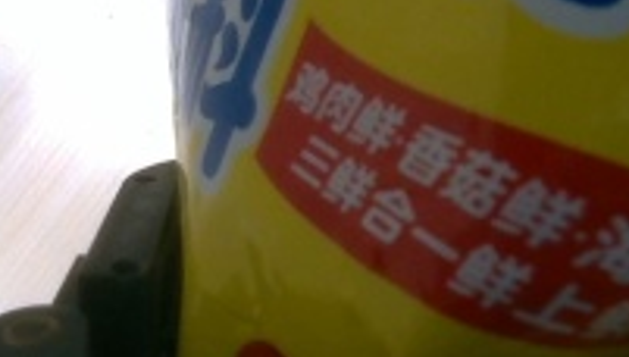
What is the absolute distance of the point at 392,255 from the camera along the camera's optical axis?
0.060 meters

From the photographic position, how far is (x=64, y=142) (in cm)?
31.3

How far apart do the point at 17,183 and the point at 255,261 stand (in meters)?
0.267

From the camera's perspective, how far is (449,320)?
2.30 inches

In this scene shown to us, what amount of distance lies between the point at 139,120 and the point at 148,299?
0.923 ft

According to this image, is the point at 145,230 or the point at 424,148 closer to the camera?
the point at 424,148

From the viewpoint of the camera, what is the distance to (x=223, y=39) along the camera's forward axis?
0.228ft

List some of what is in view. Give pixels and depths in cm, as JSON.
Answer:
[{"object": "bag", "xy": [561, 108], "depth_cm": 5.1}]

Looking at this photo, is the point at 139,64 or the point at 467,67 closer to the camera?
the point at 467,67

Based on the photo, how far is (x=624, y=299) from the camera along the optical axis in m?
0.055

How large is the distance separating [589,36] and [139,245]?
0.059 meters

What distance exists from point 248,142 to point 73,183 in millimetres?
285

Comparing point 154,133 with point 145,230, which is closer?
point 145,230

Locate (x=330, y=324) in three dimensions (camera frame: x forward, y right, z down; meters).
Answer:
(0.065, 0.001, 0.014)

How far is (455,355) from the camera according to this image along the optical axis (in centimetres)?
6.0

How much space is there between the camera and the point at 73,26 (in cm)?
28.4

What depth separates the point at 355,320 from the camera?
0.063m

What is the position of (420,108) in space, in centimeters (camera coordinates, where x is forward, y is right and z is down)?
(5.6, 0.9, -0.6)
